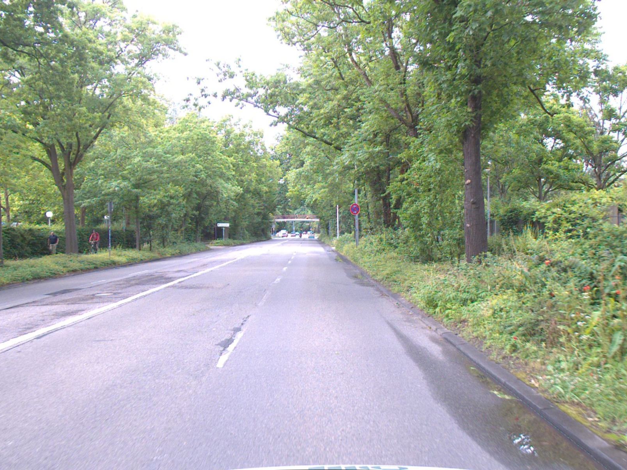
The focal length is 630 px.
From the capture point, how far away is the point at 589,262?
684cm

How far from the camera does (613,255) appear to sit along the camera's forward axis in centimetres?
692

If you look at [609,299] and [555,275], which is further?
[555,275]

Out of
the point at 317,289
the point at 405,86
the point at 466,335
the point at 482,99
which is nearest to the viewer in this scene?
the point at 466,335

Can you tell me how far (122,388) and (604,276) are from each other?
4.85 m

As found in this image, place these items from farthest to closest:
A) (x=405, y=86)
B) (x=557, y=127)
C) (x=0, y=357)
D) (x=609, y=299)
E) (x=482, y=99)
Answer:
1. (x=557, y=127)
2. (x=405, y=86)
3. (x=482, y=99)
4. (x=0, y=357)
5. (x=609, y=299)

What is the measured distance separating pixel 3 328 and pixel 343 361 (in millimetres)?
6221

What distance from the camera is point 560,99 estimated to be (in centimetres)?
3789

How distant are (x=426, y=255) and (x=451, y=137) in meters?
8.45

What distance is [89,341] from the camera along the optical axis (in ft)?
29.4

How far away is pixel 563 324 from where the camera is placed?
22.1ft

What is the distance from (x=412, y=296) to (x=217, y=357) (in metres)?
6.62

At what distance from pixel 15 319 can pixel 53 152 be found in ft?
70.1

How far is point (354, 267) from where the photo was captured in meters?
27.4

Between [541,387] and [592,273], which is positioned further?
[592,273]

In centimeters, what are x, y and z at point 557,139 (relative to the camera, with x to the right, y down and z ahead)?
(1383, -518, 3561)

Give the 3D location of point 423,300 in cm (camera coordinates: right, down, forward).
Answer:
(206, 117, 1175)

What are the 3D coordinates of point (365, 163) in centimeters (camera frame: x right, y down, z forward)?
(227, -300, 2790)

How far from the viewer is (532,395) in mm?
5779

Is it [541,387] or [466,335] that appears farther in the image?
[466,335]

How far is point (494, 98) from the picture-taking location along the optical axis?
39.9 feet

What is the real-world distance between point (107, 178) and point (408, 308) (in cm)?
3392

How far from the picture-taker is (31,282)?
2286cm
